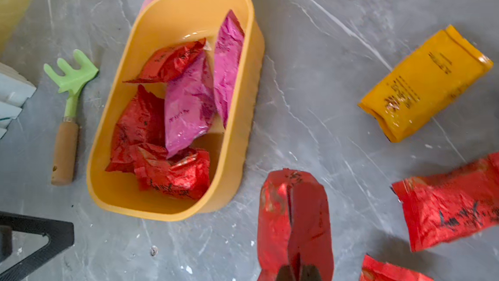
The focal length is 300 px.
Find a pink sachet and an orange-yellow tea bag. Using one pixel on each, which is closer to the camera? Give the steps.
Pink sachet: pixel (229, 37), depth: about 33.2 cm
Orange-yellow tea bag: pixel (433, 75), depth: about 27.0 cm
Compare the depths: 27.0 < 33.2
Answer: orange-yellow tea bag
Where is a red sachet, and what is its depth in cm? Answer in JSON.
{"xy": [474, 197], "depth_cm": 23.4}
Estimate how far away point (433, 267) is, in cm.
25.4
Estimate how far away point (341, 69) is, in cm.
34.0
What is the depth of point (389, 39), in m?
0.34
